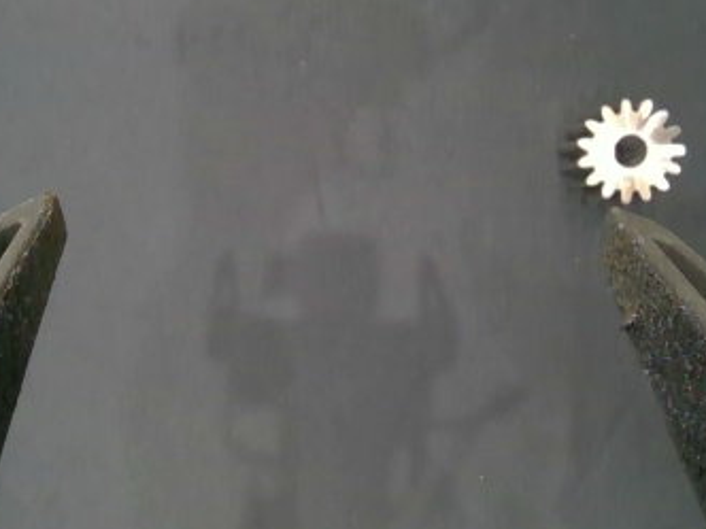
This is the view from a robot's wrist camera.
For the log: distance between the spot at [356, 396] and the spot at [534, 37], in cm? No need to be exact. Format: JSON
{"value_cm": 22}
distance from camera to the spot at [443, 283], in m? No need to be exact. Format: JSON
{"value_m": 0.38}
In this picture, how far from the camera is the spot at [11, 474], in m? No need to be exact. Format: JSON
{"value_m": 0.39}
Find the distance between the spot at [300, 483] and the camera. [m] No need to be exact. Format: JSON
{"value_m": 0.39}
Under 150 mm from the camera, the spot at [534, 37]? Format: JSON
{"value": false}
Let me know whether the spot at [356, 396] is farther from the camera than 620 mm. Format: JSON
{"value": false}
